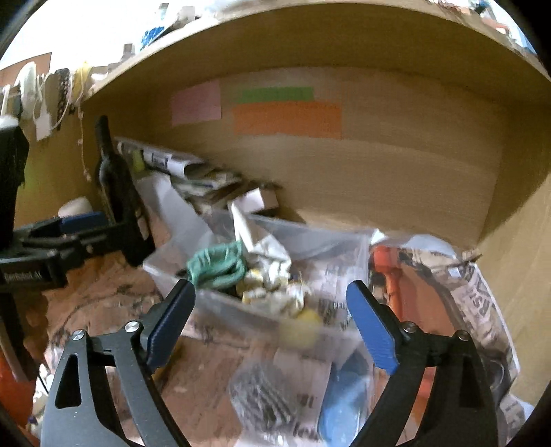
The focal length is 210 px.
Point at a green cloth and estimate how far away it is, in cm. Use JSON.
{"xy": [217, 267], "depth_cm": 20.9}
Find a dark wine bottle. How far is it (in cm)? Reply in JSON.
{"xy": [123, 204], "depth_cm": 30.4}
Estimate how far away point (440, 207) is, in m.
0.29
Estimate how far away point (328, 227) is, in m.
0.41
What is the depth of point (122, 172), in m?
0.29
